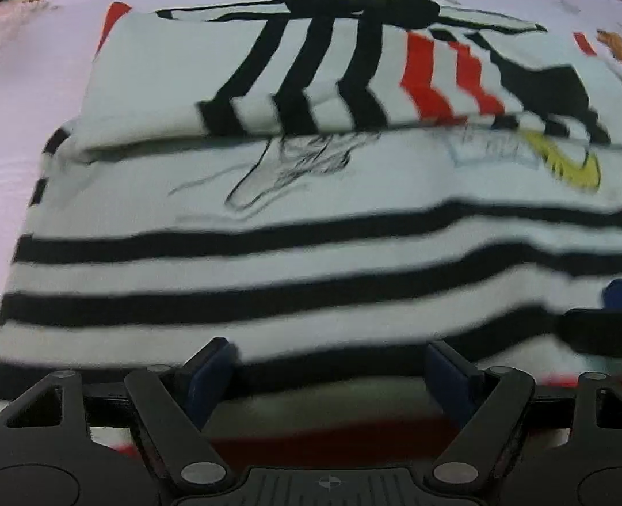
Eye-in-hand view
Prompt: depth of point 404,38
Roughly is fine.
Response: Somewhere near 285 mm.

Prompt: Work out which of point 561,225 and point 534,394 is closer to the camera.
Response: Point 534,394, I think.

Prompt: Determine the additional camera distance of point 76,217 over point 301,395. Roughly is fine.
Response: Roughly 46 mm.

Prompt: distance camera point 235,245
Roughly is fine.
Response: Around 188 mm.

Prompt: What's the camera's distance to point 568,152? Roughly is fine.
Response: I'd say 235 mm.

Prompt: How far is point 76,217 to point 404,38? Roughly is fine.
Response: ~251 mm

